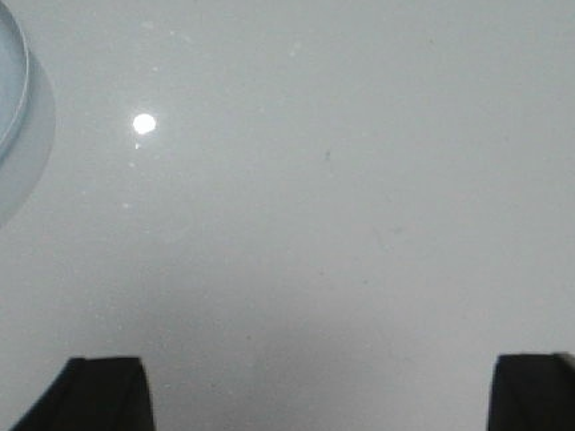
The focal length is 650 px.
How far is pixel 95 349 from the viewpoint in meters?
0.349

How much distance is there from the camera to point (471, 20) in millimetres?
428

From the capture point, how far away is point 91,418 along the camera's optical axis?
92 millimetres

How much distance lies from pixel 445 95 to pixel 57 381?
348mm

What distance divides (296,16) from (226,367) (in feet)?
0.757

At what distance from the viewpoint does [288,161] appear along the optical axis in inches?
15.35

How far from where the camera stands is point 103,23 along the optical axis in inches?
17.06

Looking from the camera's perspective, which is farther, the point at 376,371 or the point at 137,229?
the point at 137,229

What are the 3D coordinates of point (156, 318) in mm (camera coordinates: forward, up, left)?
(355, -56, 71)

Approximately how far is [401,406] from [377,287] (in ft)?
0.209

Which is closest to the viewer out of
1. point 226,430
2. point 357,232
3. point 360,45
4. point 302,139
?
point 226,430

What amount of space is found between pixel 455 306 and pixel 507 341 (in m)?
0.032

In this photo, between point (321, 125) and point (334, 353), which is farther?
point (321, 125)

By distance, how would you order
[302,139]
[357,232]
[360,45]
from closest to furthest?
[357,232] → [302,139] → [360,45]

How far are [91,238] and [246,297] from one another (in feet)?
0.313

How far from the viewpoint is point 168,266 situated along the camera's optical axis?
1.201 ft

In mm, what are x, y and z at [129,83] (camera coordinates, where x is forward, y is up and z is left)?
(414, 82, 98)

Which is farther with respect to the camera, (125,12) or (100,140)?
(125,12)

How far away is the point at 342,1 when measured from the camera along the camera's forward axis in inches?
17.17

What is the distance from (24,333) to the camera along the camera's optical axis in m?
0.354

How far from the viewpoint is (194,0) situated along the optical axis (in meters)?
0.439

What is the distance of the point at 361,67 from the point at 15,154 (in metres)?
0.217

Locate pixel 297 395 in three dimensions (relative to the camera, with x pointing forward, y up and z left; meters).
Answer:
(0.336, -0.093, -0.005)
